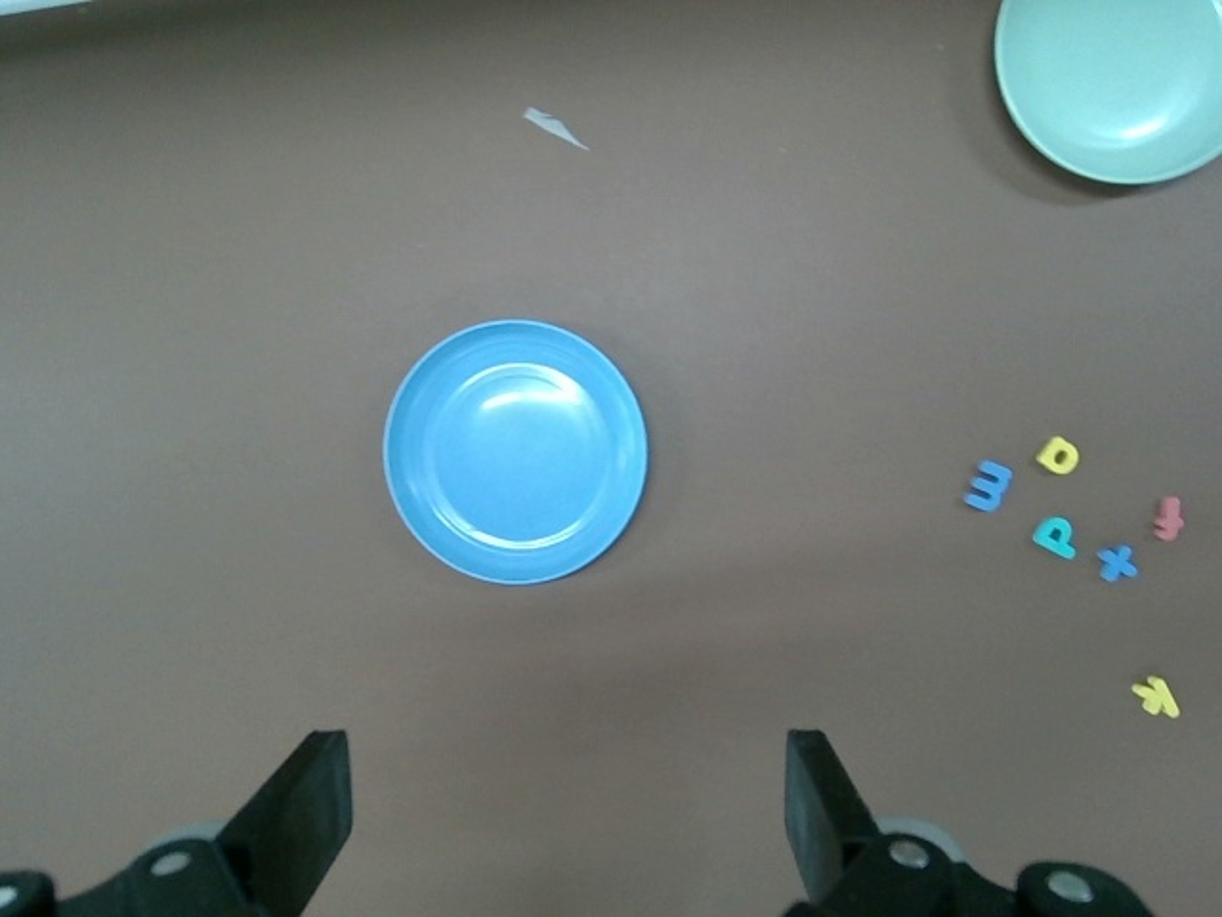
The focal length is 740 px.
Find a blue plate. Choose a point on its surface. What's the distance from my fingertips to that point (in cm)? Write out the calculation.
Where the fingertips would meet: at (570, 746), depth ≈ 16.4 cm
Blue plate: at (514, 451), depth ≈ 57.2 cm
Ahead = object depth − fingertip depth = 57.2 − 16.4 = 40.8 cm
Right of the fingertips ≈ -6.9 cm
Down from the fingertips ≈ -7.4 cm
Total distance = √(ahead² + right² + down²) = √(40.8² + (-6.9)² + (-7.4)²) = 42.0 cm
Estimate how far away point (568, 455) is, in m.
0.57
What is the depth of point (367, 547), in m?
0.59
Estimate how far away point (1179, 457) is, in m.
0.57
